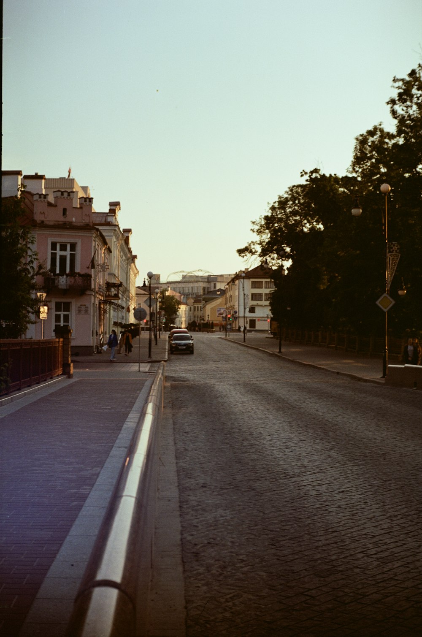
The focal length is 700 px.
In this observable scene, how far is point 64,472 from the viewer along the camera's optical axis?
7.71 meters

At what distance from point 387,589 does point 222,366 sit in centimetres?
2980

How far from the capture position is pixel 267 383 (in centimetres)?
2339

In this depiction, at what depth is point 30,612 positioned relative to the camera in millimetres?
3820

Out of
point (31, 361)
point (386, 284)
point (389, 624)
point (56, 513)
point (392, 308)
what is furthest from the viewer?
point (392, 308)

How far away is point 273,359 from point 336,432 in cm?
2995

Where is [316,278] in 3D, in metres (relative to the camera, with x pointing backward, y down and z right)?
(-58.00, -3.31, 8.69)

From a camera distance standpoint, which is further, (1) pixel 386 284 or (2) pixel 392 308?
(2) pixel 392 308

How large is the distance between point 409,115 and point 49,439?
92.9 feet

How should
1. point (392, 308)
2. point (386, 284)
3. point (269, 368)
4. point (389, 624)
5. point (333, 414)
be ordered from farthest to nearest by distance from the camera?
point (392, 308) > point (269, 368) > point (386, 284) > point (333, 414) > point (389, 624)

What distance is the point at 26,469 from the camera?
788 cm

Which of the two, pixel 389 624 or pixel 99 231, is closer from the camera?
pixel 389 624

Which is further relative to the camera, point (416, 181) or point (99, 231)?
point (99, 231)

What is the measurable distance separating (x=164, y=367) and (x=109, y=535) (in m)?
29.7

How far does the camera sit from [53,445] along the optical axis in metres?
9.48

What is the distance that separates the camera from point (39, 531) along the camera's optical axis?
18.0 feet

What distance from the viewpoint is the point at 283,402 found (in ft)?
55.7

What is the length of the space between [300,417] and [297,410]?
127 cm

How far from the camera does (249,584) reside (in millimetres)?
4488

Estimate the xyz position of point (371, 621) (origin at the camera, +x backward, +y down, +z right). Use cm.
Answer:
(-389, 168, 89)

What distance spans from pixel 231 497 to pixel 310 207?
5163 cm

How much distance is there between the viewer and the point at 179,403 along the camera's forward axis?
17219mm

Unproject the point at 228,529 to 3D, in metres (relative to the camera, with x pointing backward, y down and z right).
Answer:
(-5.84, 1.75, 0.14)
